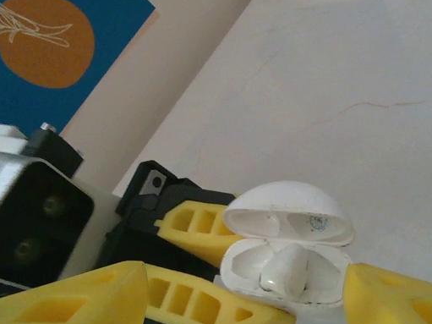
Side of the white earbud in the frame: right.
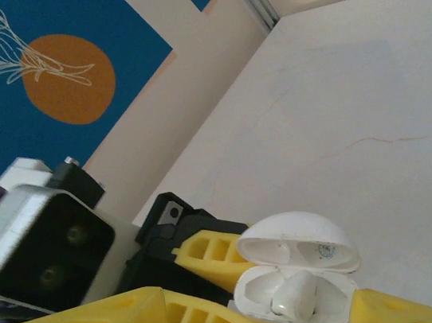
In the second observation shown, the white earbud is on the right.
